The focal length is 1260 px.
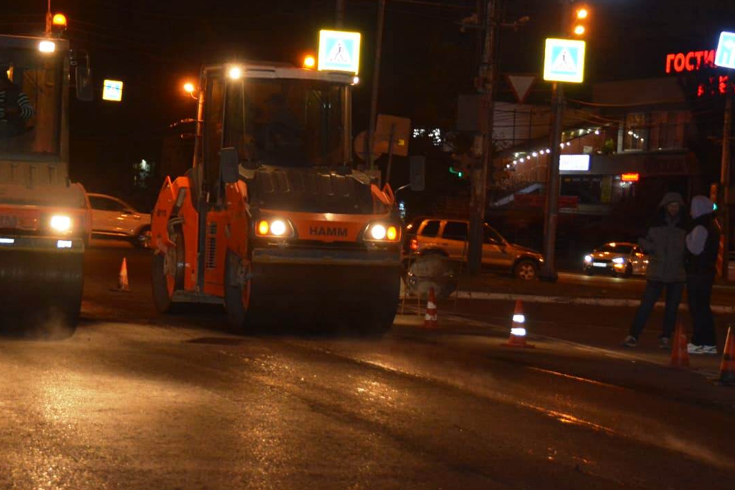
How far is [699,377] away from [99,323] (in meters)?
7.37

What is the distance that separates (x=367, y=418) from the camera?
9.64 metres

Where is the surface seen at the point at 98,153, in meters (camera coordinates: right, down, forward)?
(-14.77, -5.04, 68.50)

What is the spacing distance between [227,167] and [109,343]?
260 centimetres

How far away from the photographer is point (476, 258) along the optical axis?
1140 inches

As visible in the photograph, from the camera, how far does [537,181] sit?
6854 centimetres

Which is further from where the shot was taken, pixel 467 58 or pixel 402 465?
pixel 467 58

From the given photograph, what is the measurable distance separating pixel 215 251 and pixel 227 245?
529mm

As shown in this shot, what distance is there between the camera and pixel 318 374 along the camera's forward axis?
11.9m

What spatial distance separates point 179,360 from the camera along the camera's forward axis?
12.4 meters

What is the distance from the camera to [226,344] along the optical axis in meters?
14.0

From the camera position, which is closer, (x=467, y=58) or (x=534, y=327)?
(x=534, y=327)

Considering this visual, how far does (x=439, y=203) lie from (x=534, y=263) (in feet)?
64.8

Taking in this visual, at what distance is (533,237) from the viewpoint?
2397 inches

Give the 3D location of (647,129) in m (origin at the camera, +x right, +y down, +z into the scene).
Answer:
(13.95, -5.80, 63.21)

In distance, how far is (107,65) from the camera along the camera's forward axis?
6359 cm

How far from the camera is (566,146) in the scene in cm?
6898

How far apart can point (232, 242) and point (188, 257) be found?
1502 millimetres

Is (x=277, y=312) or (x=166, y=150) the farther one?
(x=166, y=150)

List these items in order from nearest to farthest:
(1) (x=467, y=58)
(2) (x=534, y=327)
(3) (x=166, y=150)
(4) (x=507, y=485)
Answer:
1. (4) (x=507, y=485)
2. (2) (x=534, y=327)
3. (1) (x=467, y=58)
4. (3) (x=166, y=150)

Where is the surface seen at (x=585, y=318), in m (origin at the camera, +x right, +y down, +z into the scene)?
(3.76, 1.26, 21.97)

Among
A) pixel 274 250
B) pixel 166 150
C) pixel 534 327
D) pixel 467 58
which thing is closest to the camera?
pixel 274 250

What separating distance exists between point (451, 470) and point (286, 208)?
284 inches
